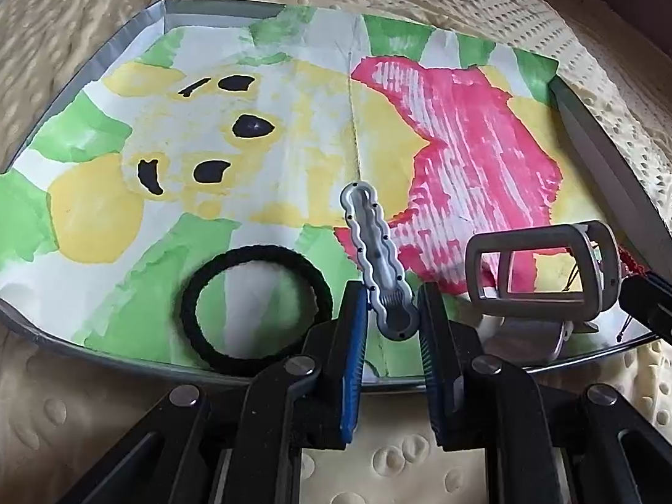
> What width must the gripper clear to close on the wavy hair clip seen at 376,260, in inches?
0.5 in
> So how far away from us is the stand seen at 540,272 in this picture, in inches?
7.3 in
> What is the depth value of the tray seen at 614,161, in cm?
25.0 cm
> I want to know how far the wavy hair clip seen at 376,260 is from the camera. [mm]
121 mm
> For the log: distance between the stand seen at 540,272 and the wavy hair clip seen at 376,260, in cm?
10.8 cm
